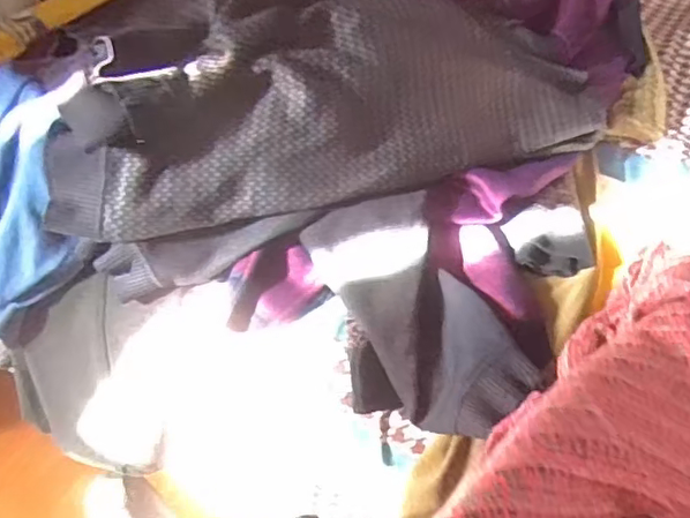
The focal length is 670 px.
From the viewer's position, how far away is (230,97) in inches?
23.85

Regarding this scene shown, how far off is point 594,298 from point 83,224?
48.1cm

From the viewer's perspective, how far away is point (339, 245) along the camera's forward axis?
0.621 meters

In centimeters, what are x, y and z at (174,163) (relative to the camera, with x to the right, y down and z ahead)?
(-14.8, -8.4, 58.9)

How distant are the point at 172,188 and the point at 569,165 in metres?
0.427

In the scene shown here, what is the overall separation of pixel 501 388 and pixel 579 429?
141 mm

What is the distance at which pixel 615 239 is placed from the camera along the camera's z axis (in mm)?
700

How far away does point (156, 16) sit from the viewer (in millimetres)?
676

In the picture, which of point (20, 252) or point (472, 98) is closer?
point (20, 252)

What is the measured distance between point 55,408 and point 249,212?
0.356 meters

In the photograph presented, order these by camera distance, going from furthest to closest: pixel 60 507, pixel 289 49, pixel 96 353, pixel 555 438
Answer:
pixel 60 507 → pixel 96 353 → pixel 289 49 → pixel 555 438

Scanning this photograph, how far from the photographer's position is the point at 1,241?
618 millimetres

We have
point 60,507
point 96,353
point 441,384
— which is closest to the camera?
point 441,384

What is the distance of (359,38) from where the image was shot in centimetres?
66.2

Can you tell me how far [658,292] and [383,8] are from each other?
38.8cm

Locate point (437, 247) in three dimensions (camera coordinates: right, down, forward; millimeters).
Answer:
(90, -11, 642)

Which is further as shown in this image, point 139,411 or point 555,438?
point 139,411

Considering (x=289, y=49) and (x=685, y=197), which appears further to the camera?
(x=685, y=197)

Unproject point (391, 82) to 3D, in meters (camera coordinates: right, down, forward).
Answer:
(0.046, -0.175, 0.660)

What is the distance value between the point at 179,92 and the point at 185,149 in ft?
0.157

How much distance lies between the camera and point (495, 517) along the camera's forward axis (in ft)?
1.057

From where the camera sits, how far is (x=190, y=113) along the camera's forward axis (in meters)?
0.586

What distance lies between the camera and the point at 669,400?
49.3cm
